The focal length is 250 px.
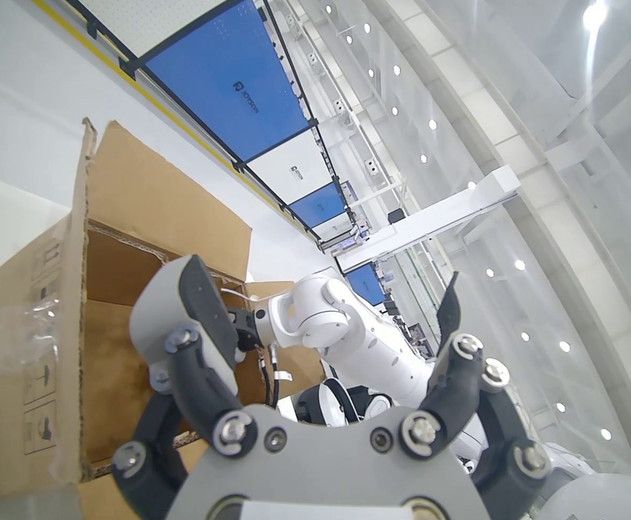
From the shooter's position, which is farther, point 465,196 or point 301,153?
point 465,196

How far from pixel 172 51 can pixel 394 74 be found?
903.6 centimetres

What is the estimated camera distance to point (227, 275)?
0.467 meters

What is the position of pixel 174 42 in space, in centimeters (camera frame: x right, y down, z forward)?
(-103.0, -158.6, 179.0)

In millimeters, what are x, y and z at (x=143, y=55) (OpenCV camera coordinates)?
(-1262, -1491, 1798)

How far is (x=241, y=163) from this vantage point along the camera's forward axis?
3146mm

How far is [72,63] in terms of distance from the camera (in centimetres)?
133.1

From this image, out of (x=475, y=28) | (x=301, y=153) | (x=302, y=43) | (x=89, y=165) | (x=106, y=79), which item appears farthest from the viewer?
(x=302, y=43)

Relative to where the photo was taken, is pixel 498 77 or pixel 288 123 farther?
pixel 498 77

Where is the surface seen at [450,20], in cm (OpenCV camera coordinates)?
(385.0, -692.3, 660.5)

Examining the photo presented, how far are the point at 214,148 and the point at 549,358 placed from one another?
10.647 metres

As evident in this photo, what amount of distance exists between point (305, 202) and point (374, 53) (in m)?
7.741

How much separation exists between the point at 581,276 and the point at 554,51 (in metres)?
5.168

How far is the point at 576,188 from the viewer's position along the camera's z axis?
546.1 cm

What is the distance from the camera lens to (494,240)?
7928 millimetres

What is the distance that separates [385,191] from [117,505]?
9.706 meters

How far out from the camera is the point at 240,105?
2.465 m

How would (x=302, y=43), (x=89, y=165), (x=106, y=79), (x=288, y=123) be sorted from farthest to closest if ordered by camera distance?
(x=302, y=43)
(x=288, y=123)
(x=106, y=79)
(x=89, y=165)

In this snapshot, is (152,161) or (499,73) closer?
(152,161)

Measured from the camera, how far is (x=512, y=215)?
6.715 metres

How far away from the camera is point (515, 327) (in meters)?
8.046

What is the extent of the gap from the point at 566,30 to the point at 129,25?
7.625 metres

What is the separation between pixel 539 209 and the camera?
5810 mm
